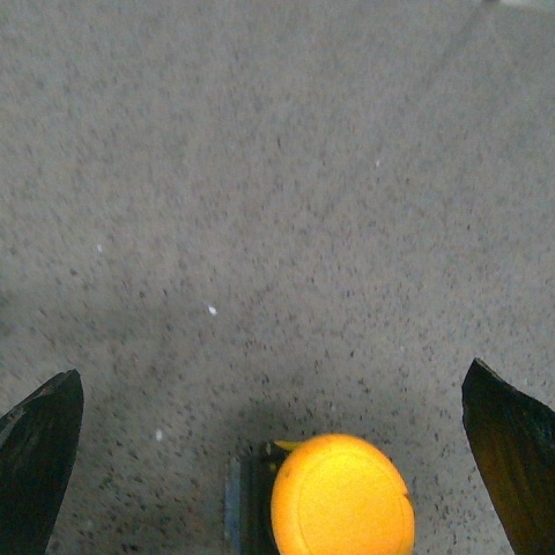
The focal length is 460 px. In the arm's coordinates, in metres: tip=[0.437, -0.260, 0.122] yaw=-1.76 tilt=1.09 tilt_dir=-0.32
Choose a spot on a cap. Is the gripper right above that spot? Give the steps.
Cap: pixel (341, 498)
Going straight down, the gripper lands at: (183, 457)
Offset right in the picture: about 0.019 m
Offset up in the picture: about -0.023 m
Picture right, in the arm's axes = (cos(yaw), sin(yaw)) = (cos(-1.76), sin(-1.76)) = (-0.188, -0.982)
Picture up, in the arm's axes = (-sin(yaw), cos(yaw)) = (0.982, -0.188)
Move = offset right * picture right + offset up * picture up = 0.019 * (-0.188, -0.982) + (-0.023) * (0.982, -0.188) = (-0.026, -0.014) m
Target = tip + move = (0.437, -0.260) + (-0.026, -0.014) = (0.411, -0.274) m
Length of the move = sqrt((-0.026)^2 + (-0.014)^2) = 0.030 m
Lined up (within 0.02 m)? 0.030 >= 0.02, so no
